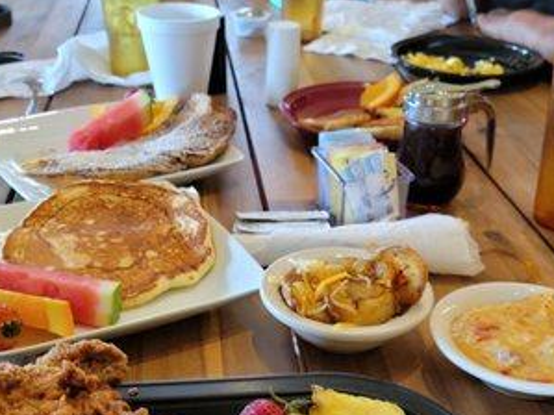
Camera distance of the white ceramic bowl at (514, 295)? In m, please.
0.679 m

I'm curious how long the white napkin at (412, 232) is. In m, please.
0.163 m

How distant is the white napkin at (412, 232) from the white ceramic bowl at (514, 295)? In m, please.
0.085 m

